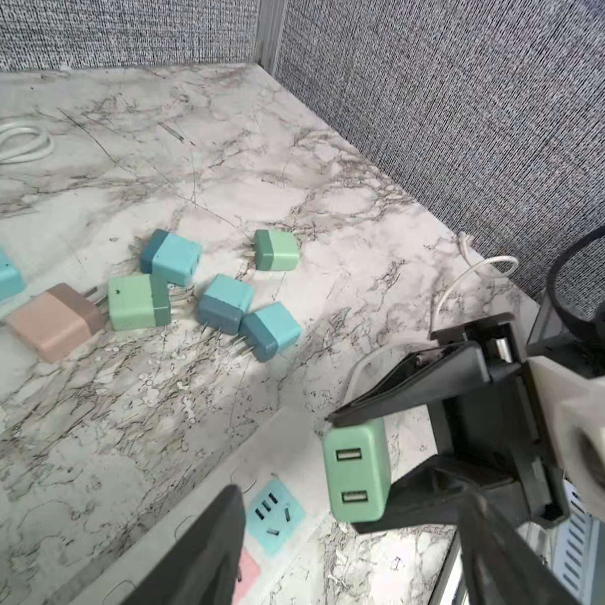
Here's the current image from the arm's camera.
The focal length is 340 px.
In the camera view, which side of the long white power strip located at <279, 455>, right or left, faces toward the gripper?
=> right
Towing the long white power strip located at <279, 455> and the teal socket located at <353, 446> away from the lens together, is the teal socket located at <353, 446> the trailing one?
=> yes
